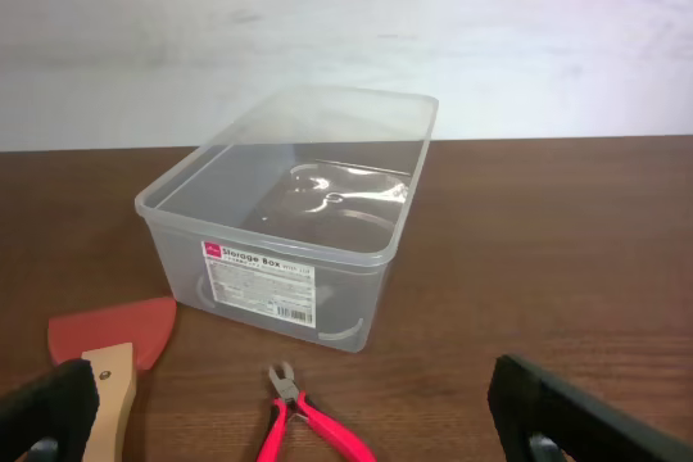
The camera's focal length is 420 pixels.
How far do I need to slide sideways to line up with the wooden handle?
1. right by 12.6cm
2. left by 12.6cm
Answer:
2
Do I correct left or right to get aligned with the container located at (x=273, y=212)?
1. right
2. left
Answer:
2
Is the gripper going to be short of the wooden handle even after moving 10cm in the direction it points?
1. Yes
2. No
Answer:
1
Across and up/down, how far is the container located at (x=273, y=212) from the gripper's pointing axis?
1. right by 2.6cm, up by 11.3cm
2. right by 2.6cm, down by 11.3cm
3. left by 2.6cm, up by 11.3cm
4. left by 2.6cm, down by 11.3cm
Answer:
4
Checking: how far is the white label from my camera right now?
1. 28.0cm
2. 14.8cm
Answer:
1
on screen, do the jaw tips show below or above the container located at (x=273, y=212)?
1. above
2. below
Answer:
2
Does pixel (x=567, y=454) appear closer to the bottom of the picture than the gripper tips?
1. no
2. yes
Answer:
2
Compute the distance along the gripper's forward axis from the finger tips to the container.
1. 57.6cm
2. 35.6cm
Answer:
2
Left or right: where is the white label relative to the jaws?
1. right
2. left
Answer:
2
